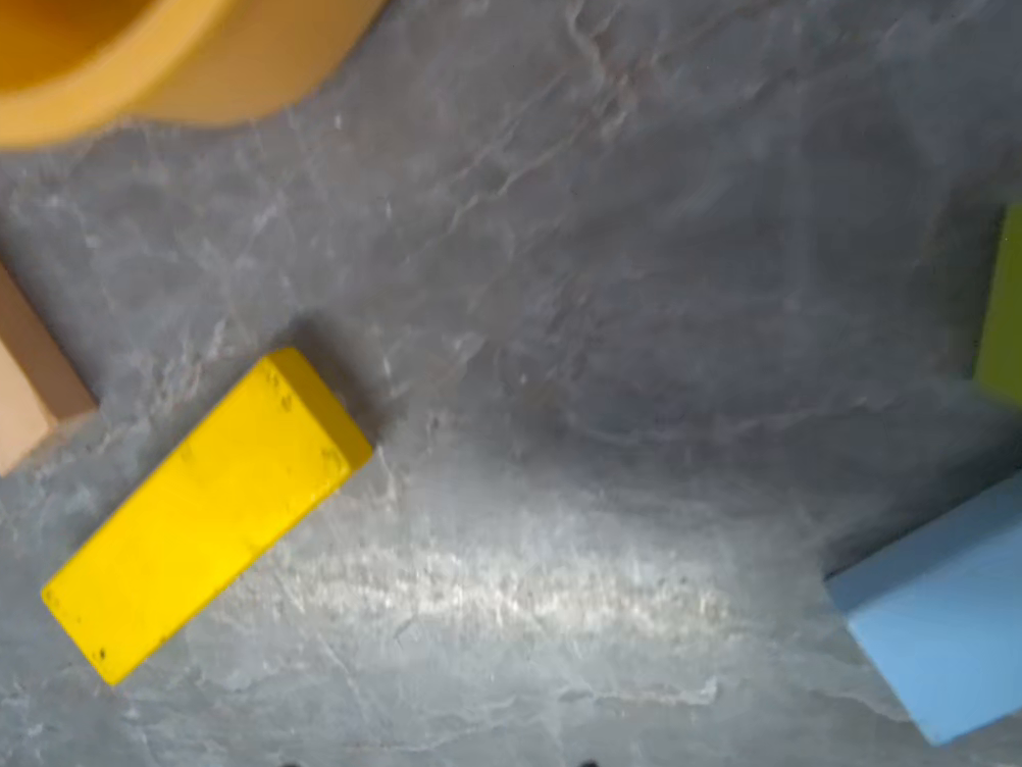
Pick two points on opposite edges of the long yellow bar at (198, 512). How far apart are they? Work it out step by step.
Real size ≈ 2.9 cm
Opposite edges: (157, 468), (248, 565)
Apparent size = sqrt((248 - 157)^2 + (565 - 468)^2) = 133 px
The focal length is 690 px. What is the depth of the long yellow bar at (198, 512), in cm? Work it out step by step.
Distance from the camera = focal length * real size / apparent size = 690 * 2.9 / 133 = 15.0 cm
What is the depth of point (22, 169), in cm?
16.6
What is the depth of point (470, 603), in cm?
15.9
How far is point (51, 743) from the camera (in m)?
0.205
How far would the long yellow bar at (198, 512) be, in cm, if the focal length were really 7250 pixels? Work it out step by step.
Distance from the camera = focal length * real size / apparent size = 7250 * 2.9 / 133 = 158.1 cm
